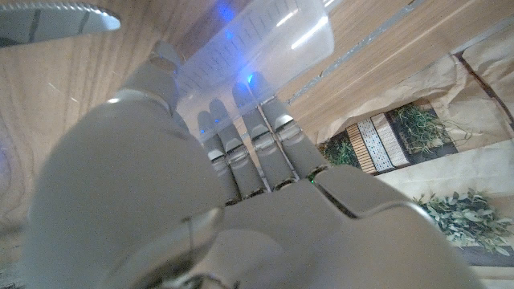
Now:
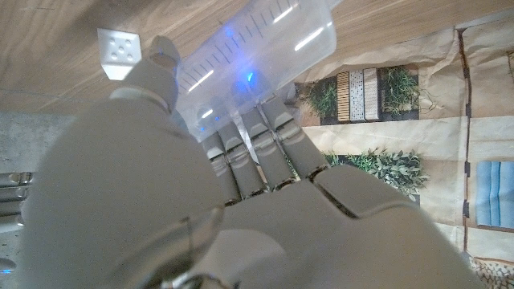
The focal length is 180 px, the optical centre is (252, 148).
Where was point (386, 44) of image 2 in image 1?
[384, 90]
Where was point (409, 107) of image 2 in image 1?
[439, 143]
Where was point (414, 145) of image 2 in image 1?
[469, 183]
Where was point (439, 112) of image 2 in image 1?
[481, 139]
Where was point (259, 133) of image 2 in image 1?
moved
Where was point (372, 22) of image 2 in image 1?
[356, 87]
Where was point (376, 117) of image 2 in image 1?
[405, 161]
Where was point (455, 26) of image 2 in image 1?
[451, 52]
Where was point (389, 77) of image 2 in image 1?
[401, 118]
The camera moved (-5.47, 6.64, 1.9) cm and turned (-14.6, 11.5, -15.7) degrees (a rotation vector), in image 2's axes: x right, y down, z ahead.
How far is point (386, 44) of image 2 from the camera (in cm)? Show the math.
Match in image 1: (384, 90)
Lens distortion: small, but non-square pixels can throw off triangulation
Depth by eye ≈ 41.9 cm
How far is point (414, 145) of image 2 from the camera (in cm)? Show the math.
Match in image 1: (469, 183)
Lens distortion: small
With the camera's turn undone = (469, 183) rotated by (14.6, -11.5, 15.7) degrees = (383, 176)
Shift in x = 383 - 414 = -31 px
Pixels from centre = 383 - 252 = 131 px
Depth = (focal length * move right - pixels from centre * move ahead) / shift = (180 * (-5.47) - 131 * 1.9) / (-31) = (-984.6 - 248.9) / (-31) = -1233.5 / (-31) = 39.8 cm
